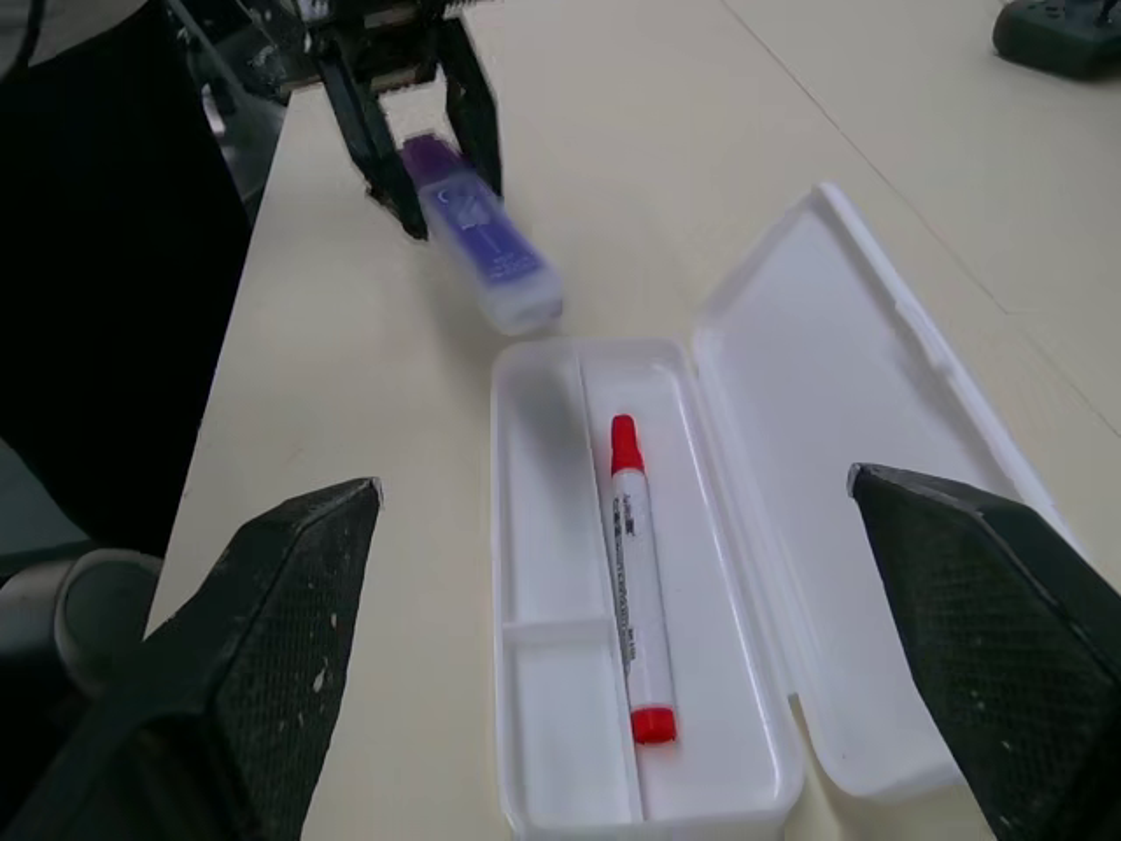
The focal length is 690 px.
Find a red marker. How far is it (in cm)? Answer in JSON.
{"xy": [633, 603], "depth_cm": 22.9}
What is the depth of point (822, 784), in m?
0.203
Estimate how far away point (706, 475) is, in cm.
27.3
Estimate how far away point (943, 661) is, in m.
0.080
